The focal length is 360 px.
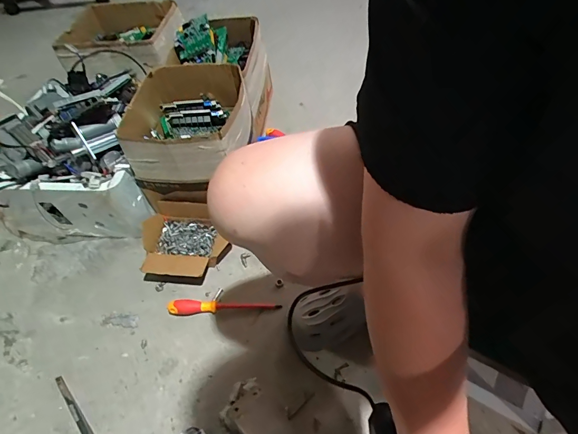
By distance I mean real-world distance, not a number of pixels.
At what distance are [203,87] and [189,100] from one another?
0.194 feet

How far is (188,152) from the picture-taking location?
759 millimetres

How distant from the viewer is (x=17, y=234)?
2.993 feet

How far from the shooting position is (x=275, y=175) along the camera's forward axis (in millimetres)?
391

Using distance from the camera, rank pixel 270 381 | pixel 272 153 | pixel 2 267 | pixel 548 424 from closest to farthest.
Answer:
pixel 272 153, pixel 548 424, pixel 270 381, pixel 2 267

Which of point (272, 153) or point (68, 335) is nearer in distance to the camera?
point (272, 153)

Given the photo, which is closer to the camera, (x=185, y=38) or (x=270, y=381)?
(x=270, y=381)

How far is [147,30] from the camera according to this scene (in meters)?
1.070

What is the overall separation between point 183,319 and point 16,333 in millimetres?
374

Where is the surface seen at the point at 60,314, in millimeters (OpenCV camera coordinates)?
(-526, 225, 832)

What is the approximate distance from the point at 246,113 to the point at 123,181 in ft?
1.067

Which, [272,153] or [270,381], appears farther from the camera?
[270,381]

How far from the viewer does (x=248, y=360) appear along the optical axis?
2.504 feet

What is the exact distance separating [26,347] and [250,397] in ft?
1.929

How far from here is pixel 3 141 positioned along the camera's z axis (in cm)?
76.9

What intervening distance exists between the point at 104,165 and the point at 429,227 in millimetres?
749

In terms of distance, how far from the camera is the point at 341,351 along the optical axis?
28.93 inches

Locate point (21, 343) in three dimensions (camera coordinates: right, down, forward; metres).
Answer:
(-0.588, 0.278, 0.794)

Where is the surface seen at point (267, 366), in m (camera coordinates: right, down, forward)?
(-0.045, 0.312, 0.754)

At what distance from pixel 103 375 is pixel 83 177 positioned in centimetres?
42.8

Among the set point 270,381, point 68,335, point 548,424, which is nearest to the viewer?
point 548,424

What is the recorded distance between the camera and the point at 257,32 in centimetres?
103.9

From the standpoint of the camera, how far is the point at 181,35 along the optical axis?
0.993 meters
